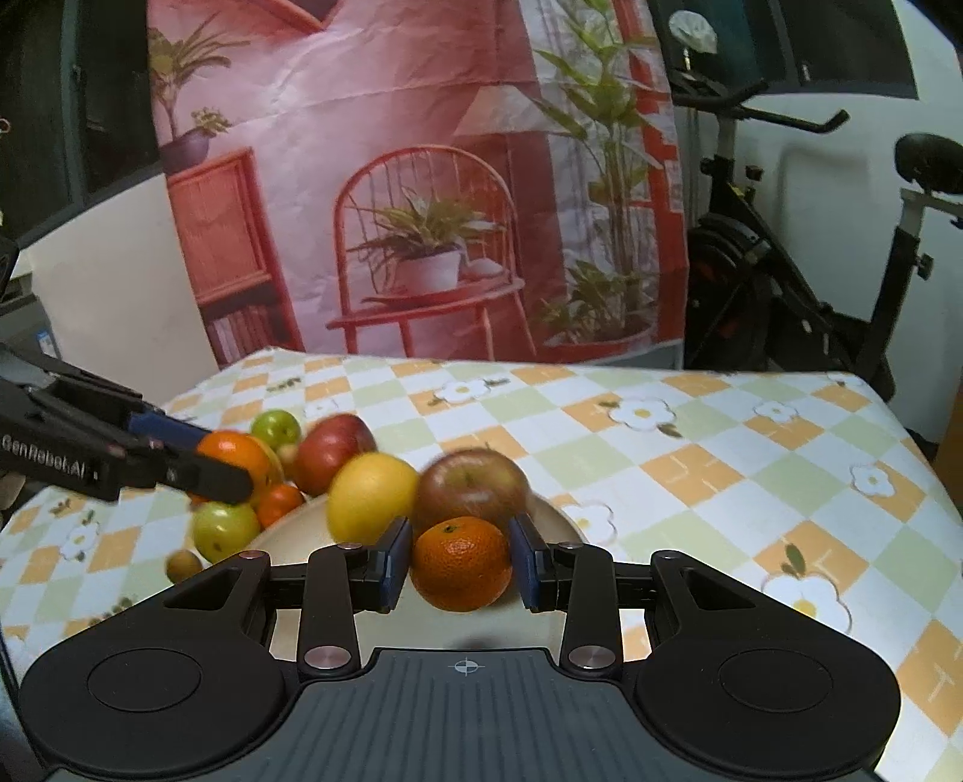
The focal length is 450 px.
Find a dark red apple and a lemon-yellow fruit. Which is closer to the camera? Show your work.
Dark red apple: pixel (342, 435), depth ≈ 28.9 cm
Lemon-yellow fruit: pixel (372, 489), depth ≈ 23.3 cm
Depths: 23.3 < 28.9
Closer: lemon-yellow fruit
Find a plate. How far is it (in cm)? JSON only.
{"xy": [416, 625], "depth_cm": 20.4}
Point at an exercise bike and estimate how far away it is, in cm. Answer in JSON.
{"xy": [753, 313], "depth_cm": 99.6}
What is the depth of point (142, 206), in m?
0.927
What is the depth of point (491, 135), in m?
0.845
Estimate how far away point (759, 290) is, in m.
0.947
